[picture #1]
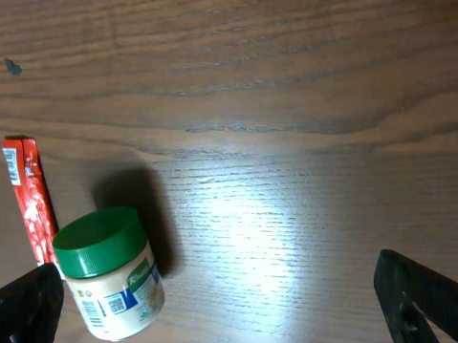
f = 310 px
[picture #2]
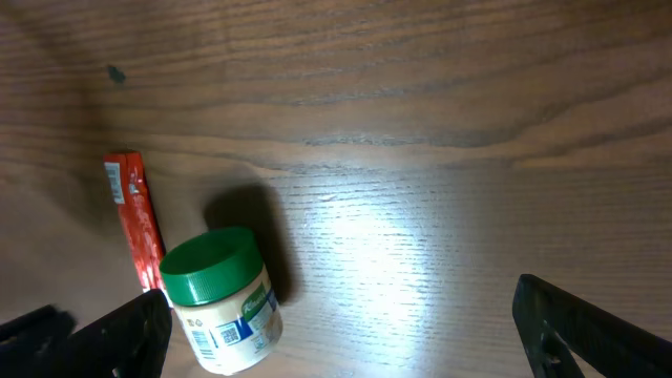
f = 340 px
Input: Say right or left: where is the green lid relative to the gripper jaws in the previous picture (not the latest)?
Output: left
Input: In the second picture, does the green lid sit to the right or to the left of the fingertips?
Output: left
